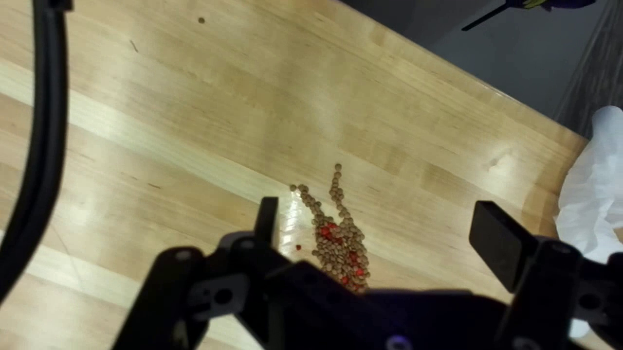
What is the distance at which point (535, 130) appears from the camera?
37.0 centimetres

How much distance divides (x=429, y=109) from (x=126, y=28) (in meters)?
0.28

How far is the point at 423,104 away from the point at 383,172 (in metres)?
0.08

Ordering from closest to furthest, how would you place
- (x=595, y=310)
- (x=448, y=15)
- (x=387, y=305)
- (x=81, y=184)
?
(x=387, y=305)
(x=595, y=310)
(x=81, y=184)
(x=448, y=15)

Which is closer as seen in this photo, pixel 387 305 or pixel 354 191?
pixel 387 305

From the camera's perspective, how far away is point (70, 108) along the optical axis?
0.986ft

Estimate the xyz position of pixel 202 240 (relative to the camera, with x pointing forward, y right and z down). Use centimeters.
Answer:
(32.5, -10.0, 6.0)

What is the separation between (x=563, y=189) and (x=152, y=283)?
0.41 meters

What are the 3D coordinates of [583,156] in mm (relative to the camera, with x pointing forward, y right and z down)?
(370, 281, -20)

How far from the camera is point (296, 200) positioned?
335 mm

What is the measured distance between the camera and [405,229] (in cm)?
35.5

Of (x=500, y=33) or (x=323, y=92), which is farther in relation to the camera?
(x=500, y=33)

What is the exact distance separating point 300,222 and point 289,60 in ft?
0.49

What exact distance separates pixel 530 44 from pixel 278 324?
1.67 m

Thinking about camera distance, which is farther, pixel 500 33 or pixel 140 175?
pixel 500 33

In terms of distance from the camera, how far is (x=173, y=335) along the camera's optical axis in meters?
0.08

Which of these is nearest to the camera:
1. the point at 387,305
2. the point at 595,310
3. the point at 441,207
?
the point at 387,305

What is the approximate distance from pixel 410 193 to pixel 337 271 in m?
0.10

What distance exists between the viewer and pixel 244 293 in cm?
11.6

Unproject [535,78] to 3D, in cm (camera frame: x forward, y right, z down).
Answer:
(141.2, 88.3, -38.5)

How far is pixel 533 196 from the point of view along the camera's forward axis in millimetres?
375

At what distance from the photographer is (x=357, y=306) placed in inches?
3.16

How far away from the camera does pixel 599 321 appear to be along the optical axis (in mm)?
115
